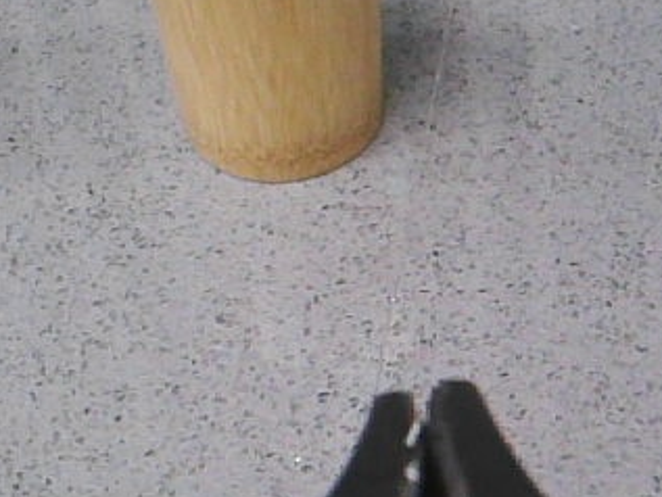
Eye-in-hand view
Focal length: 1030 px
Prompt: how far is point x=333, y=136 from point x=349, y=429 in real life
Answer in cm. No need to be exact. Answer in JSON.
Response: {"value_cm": 11}

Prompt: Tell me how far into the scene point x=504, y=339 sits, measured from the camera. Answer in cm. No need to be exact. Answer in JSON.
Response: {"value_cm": 34}

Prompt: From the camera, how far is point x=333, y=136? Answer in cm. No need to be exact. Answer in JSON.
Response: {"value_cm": 37}

